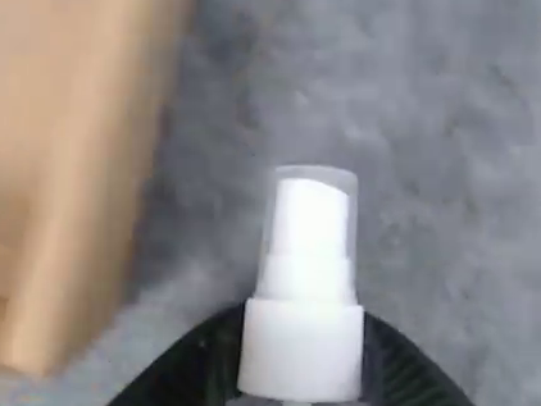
Could you estimate how far pixel (307, 56) is from the camera?
=> 14.6 centimetres
Would pixel (405, 131) be more than 30 centimetres from the camera in this shot?
=> Nope
i need the depth for pixel (387, 172)
=> 14.6 centimetres
Tell me the distance from the viewpoint to pixel (498, 36).
=> 15.0 centimetres
